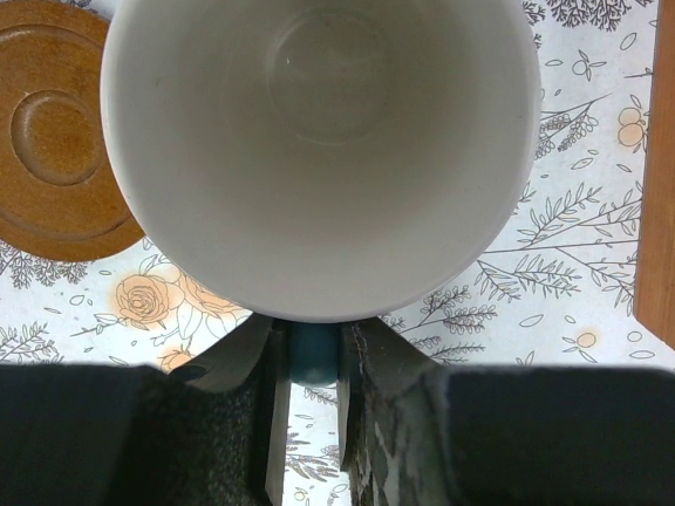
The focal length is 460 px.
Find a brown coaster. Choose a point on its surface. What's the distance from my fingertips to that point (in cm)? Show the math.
Where the fingertips would meet: at (314, 287), depth ≈ 14.9 cm
Brown coaster: at (22, 157), depth ≈ 19.9 cm
Ahead = object depth - fingertip depth = 19.9 - 14.9 = 5.0 cm
Right of the fingertips ≈ -12.8 cm
Down from the fingertips ≈ -5.0 cm
Straight-line distance = √(ahead² + right² + down²) = √(5.0² + (-12.8)² + (-5.0)²) = 14.6 cm
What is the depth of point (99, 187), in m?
0.20
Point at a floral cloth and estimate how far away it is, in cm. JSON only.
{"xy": [545, 298], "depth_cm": 21.4}
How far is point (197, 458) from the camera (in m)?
0.04
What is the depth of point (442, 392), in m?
0.03
